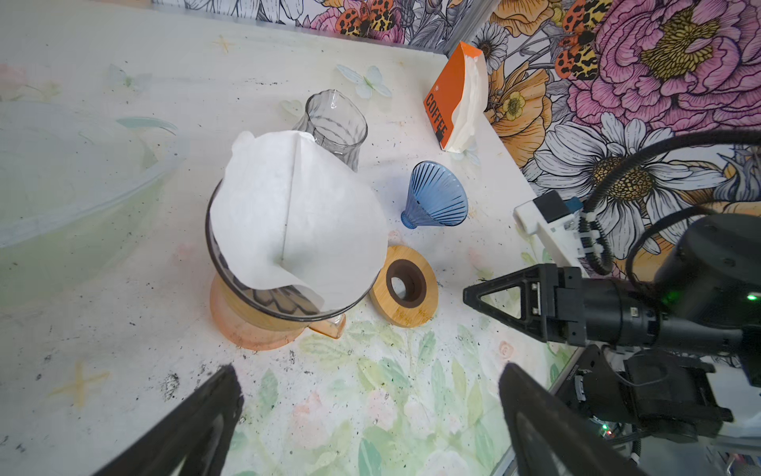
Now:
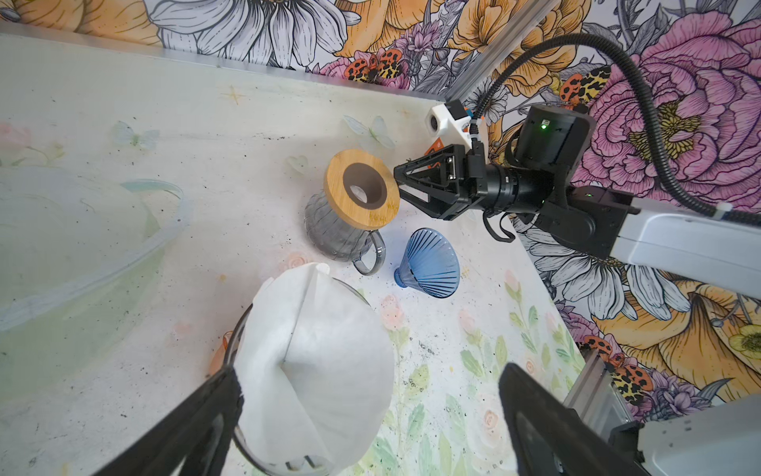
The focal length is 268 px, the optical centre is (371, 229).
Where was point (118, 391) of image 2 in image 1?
[125, 302]
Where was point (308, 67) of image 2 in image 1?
[298, 20]
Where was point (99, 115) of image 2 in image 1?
[92, 59]
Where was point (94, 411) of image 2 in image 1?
[103, 318]
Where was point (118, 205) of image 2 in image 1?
[115, 139]
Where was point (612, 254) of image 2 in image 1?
moved
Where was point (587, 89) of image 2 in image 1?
[592, 14]
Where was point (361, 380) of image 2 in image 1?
[356, 254]
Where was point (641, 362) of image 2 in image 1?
hidden
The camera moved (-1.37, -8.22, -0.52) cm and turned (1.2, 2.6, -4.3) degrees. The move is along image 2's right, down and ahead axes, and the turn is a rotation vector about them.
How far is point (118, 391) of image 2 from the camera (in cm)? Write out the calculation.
In image 1: (125, 302)
Lens distortion: small, but non-square pixels can throw off triangulation
Estimated depth ≈ 23.1 cm
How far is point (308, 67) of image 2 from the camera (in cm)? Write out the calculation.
In image 1: (298, 20)
Lens distortion: small, but non-square pixels can throw off triangulation
Estimated depth ≈ 53.8 cm
